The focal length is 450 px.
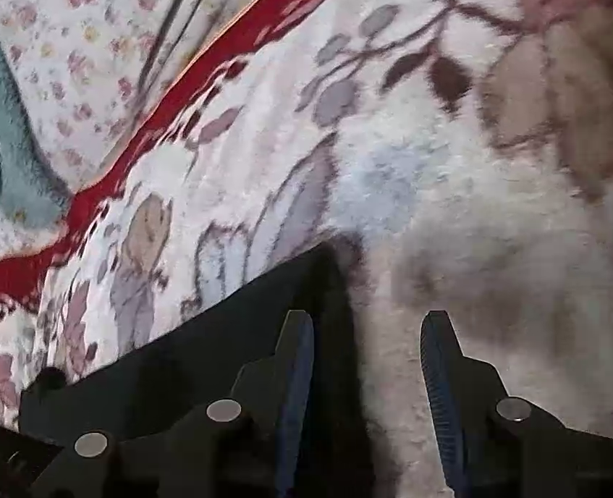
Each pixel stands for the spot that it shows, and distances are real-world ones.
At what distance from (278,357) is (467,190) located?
3.51 inches

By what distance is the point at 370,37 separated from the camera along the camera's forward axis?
0.695ft

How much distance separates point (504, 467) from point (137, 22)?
0.508m

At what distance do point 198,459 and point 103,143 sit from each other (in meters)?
0.590

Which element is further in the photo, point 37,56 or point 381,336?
point 37,56

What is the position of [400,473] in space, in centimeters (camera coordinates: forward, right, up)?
(13.2, 2.9, -7.4)

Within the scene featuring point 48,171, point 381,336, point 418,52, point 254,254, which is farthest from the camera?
point 48,171

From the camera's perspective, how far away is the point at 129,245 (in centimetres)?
33.6

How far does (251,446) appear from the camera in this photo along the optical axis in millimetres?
78

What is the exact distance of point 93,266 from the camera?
43.8 cm

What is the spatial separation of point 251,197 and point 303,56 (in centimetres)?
9.3

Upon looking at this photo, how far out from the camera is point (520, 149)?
13.6cm

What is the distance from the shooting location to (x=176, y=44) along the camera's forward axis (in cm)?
43.6

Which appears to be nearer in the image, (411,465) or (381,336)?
(411,465)

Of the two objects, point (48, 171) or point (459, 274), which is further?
point (48, 171)

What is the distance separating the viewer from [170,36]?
0.427 metres

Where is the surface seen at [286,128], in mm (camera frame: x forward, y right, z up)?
(235, -11, 65)

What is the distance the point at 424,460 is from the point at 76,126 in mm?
606

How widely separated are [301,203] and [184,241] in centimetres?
10.6

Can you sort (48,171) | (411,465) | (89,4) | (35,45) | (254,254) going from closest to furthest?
(411,465) < (254,254) < (89,4) < (35,45) < (48,171)

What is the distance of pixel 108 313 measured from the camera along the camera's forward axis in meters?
0.367

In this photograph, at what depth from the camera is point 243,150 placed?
0.851 ft

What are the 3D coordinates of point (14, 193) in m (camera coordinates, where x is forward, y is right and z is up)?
(0.677, -0.529, 0.086)
